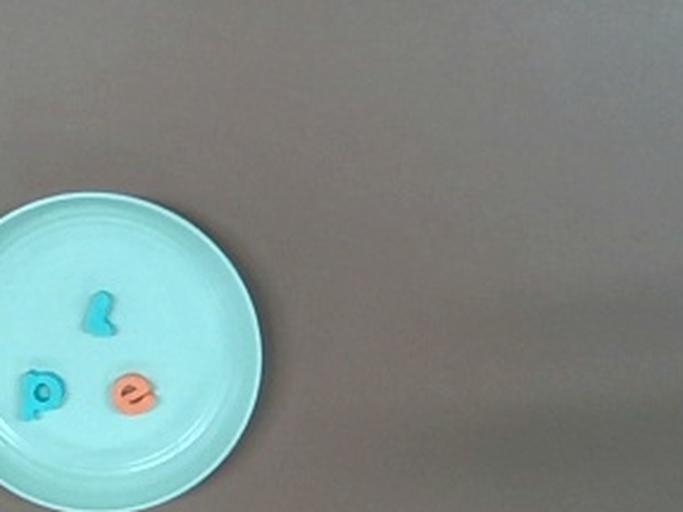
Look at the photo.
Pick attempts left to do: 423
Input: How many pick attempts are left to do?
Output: 423 pick attempts
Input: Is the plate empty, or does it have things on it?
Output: It has things on it
Input: What is the direct line distance between the green plate at (x=177, y=289) and the surface at (x=279, y=258) in centimeters? Just the number.
Output: 6.5
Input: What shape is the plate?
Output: Round
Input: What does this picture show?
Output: A light teal plate holding two blue letters and an orange letter e sits on a plain brownish-grey surface, partly cut off at the left edge.
Input: What distance is there between the surface at (x=493, y=46) and the surface at (x=310, y=13) in centimeters? Just the number.
Output: 10.9
Input: How much is the distance from the surface at (x=393, y=506) to the surface at (x=343, y=439) in centimeters? Just the number.
Output: 5.6
Input: Say the depth of the surface at (x=393, y=506). In centimeters, please. Just the number.
Output: 59.7
